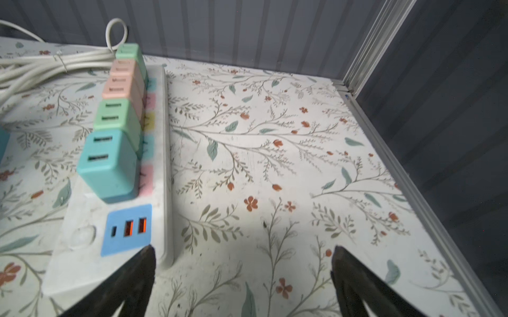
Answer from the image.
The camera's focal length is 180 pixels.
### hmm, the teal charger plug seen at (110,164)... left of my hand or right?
Looks like left.

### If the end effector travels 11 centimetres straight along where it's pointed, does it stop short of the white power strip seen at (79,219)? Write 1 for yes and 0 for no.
0

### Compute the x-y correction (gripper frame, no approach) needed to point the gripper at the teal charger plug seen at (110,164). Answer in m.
Aligning the claw with the teal charger plug seen at (110,164) in the gripper frame takes 0.093 metres to the left and 0.025 metres up.

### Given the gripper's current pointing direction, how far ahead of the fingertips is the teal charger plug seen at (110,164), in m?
Around 0.049 metres to go.

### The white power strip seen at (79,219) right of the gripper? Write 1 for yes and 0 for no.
0

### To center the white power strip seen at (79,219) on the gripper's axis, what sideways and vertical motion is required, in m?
You'd move 0.131 metres to the left and 0.021 metres down.

